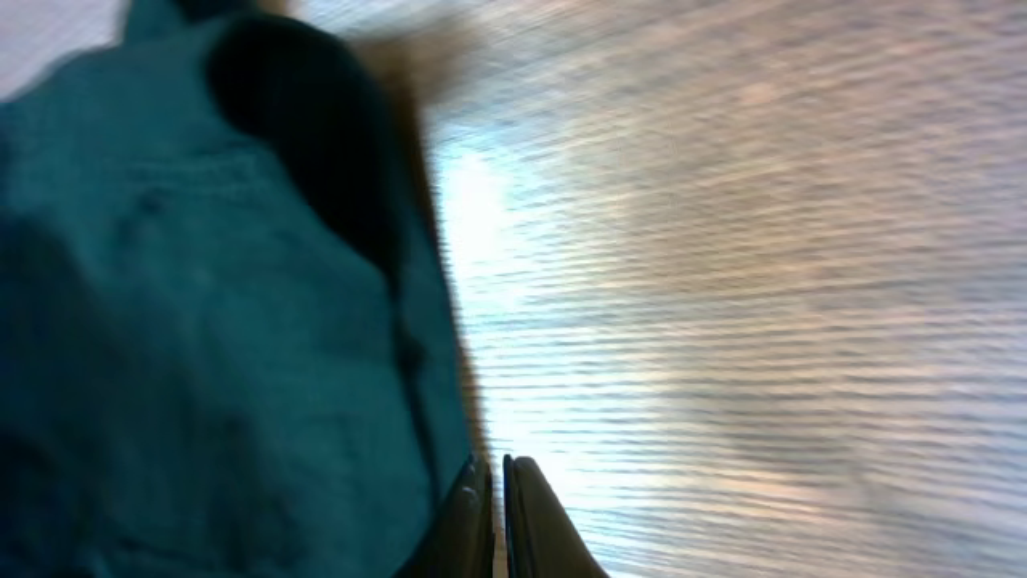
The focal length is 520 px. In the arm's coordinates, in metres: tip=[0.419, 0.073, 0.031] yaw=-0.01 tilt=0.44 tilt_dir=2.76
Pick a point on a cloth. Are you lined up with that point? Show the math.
Cloth: pixel (233, 427)
Going straight down, the gripper lands at: (577, 383)
Offset right in the image ≈ -0.124 m
Offset up in the image ≈ -0.040 m
Image right, in the arm's axes = (cos(yaw), sin(yaw)) = (cos(-0.01), sin(-0.01)) = (1.000, -0.010)
Image up, in the arm's axes = (-sin(yaw), cos(yaw)) = (0.010, 1.000)
Move = offset right × image right + offset up × image up = -0.124 × (1.000, -0.010) + (-0.040) × (0.010, 1.000) = (-0.124, -0.039) m
Target = tip + move = (0.419, 0.073) + (-0.124, -0.039) = (0.295, 0.034) m
Distance to move = √((-0.124)² + (-0.039)²) = 0.130 m
Lined up (within 0.02 m)? 0.130 ≥ 0.02, so no
